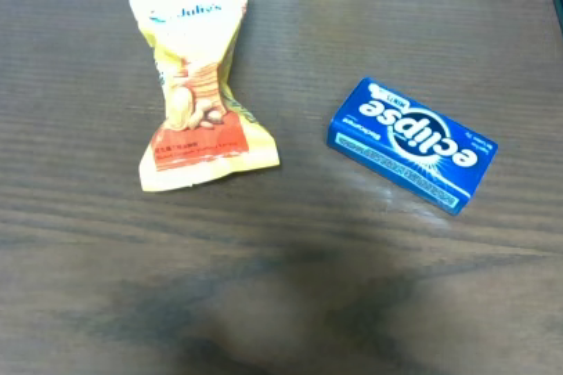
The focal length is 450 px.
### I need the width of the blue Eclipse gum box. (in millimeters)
Something like 39 millimetres.

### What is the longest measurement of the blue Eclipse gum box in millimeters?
76 millimetres.

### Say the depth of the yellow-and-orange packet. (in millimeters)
Looks like 210 millimetres.

